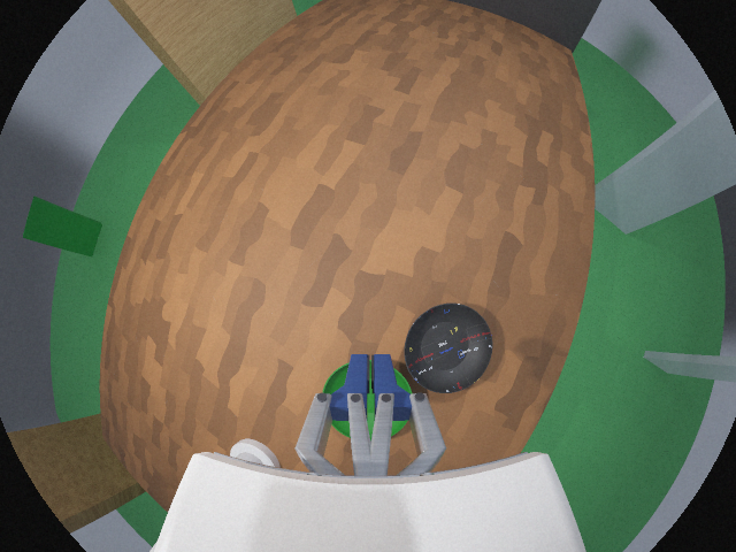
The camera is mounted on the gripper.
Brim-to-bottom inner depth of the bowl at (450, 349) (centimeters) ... 2.8
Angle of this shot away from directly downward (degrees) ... 9
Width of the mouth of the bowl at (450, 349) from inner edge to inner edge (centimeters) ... 11.3
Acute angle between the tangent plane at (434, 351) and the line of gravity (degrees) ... 90
